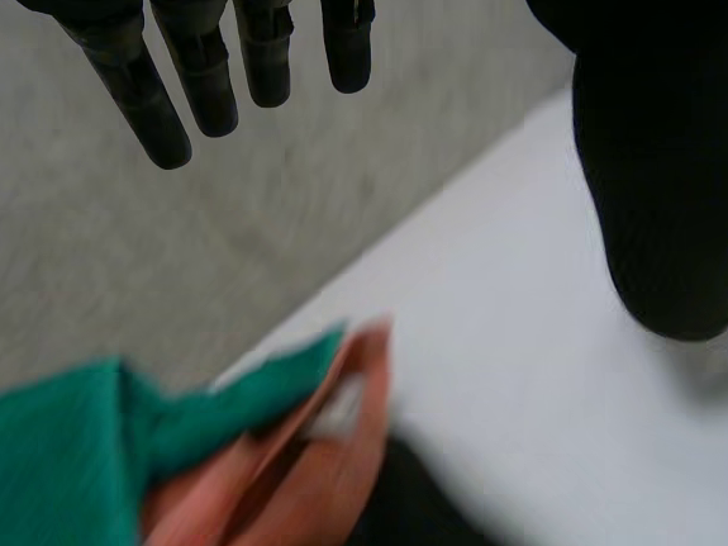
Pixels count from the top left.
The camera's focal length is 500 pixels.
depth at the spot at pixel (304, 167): 63.8 cm
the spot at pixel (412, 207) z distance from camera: 73.1 cm
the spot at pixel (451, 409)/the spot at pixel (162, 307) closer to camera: the spot at pixel (451, 409)
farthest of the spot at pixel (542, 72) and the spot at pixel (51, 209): the spot at pixel (542, 72)
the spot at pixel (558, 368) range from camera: 28.8 cm
